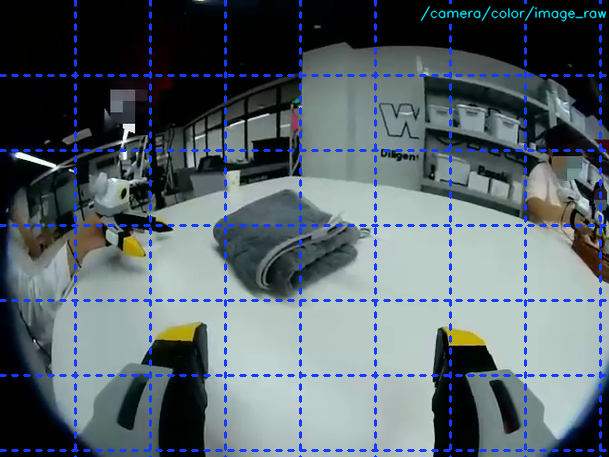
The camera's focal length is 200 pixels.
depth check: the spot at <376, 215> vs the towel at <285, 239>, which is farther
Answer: spot at <376, 215>
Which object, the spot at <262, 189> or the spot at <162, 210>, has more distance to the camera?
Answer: spot at <262, 189>
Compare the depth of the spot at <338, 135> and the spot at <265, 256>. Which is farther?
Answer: spot at <338, 135>
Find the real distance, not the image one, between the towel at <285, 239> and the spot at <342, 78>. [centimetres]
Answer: 283.0
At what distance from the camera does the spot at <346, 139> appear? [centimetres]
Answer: 237.7
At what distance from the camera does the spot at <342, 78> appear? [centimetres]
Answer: 206.2
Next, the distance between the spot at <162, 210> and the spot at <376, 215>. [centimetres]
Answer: 73.7
